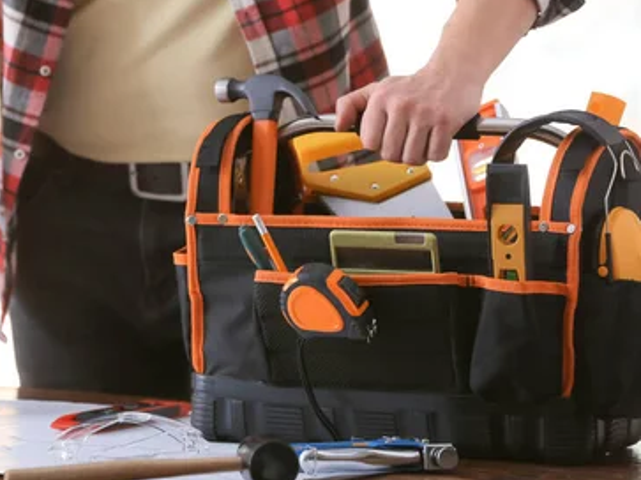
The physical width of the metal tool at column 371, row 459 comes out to 4 cm.
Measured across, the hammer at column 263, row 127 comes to 12 cm.
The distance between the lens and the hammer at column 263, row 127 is 254 cm.
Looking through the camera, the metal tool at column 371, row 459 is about 234 cm away.
